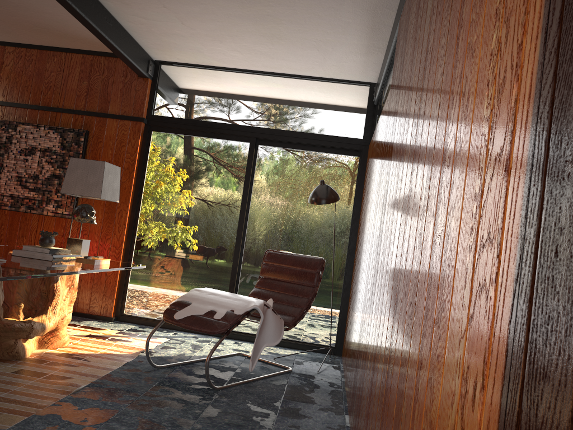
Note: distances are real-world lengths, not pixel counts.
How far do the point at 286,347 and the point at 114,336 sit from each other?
152cm

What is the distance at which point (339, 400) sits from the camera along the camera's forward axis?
319 cm

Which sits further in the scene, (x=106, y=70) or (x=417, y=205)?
(x=106, y=70)

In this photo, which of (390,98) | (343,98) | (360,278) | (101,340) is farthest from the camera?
(343,98)

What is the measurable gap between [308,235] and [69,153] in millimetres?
2428

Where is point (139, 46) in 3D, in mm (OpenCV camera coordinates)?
(-1344, -1544, 4540)

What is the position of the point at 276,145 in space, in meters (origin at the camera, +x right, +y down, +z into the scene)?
(-0.09, -0.67, 4.80)

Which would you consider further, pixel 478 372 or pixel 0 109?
pixel 0 109

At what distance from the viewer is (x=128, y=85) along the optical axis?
15.9 ft

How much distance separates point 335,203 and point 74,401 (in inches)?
99.1

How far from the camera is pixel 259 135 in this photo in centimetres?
476

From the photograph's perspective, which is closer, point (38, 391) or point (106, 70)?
point (38, 391)

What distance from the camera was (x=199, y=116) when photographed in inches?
191

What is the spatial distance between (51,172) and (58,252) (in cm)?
176

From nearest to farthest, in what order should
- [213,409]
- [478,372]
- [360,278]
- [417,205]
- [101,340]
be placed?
[478,372] → [417,205] → [213,409] → [360,278] → [101,340]

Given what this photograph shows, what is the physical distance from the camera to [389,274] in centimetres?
188

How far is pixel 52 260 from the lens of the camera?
10.4 feet

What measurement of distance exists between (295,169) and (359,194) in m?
0.66

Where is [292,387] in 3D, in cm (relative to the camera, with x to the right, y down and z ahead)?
(4, 116, 335)

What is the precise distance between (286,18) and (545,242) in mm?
3417

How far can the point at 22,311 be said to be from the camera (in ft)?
10.7

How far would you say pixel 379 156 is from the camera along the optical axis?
10.3ft

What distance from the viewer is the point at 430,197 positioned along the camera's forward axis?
4.13ft
